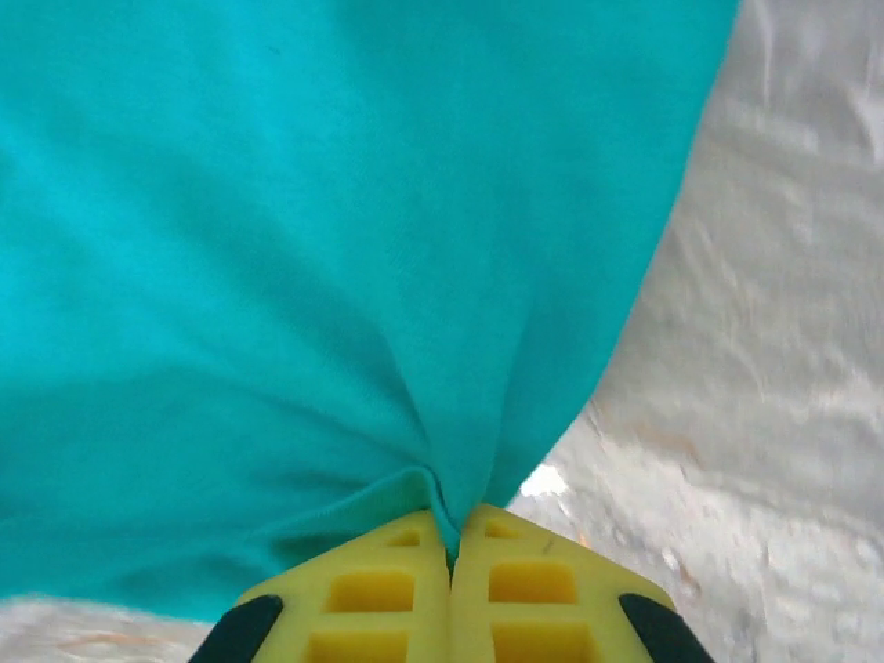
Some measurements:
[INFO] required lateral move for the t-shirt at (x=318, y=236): Left
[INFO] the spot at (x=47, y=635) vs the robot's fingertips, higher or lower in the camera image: Lower
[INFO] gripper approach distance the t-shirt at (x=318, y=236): 6.8 centimeters
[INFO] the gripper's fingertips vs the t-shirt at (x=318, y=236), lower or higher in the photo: Lower
